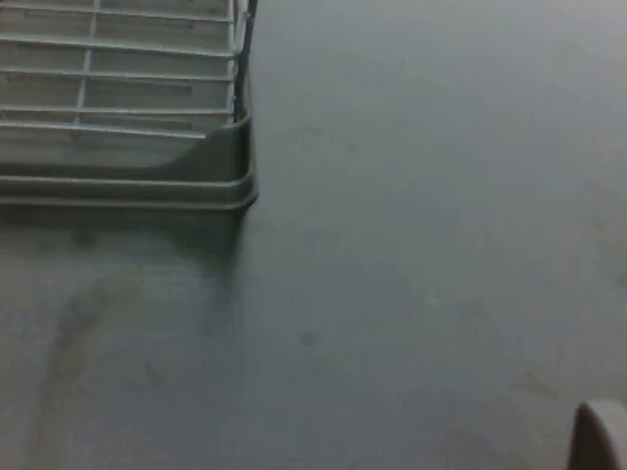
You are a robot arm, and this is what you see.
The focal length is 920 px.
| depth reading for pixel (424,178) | 41.0 cm. |
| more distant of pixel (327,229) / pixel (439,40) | Pixel (439,40). |
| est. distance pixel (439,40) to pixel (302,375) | 23.5 cm. |
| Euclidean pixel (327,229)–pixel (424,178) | 5.8 cm. |
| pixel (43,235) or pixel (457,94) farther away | Pixel (457,94). |
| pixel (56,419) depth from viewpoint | 30.9 cm. |
